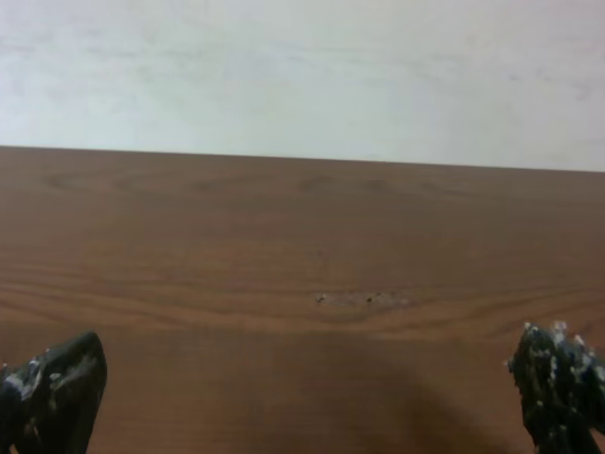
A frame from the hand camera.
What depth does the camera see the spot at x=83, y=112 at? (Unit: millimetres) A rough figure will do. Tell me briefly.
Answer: I'd estimate 584 mm.
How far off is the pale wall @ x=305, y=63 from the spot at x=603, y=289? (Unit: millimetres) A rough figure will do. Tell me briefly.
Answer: About 425 mm, straight-line.
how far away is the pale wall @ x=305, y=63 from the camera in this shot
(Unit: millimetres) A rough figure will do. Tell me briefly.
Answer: 545 mm.
